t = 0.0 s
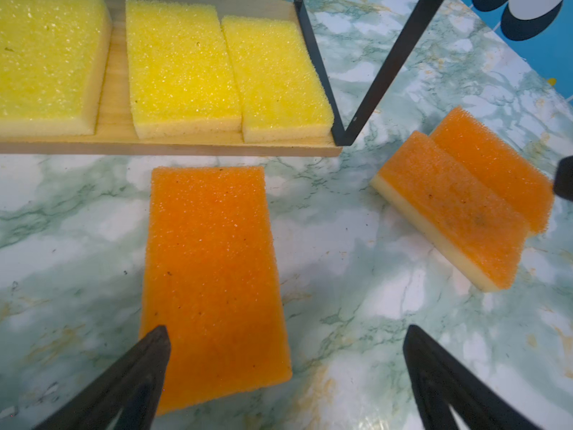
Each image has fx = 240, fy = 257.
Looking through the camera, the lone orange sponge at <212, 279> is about 12.9cm away.
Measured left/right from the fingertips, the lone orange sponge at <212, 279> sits 3.8cm left.
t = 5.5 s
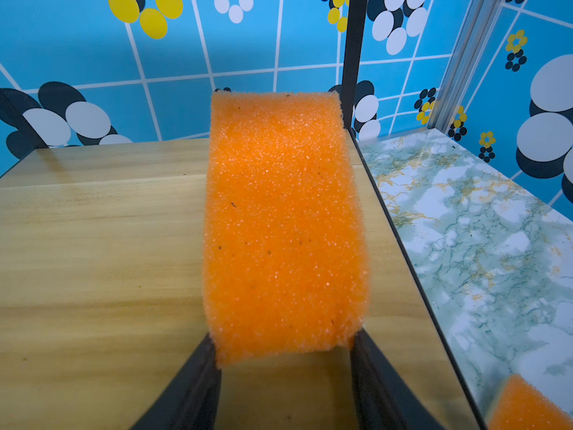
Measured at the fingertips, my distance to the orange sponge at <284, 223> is 4.2cm.
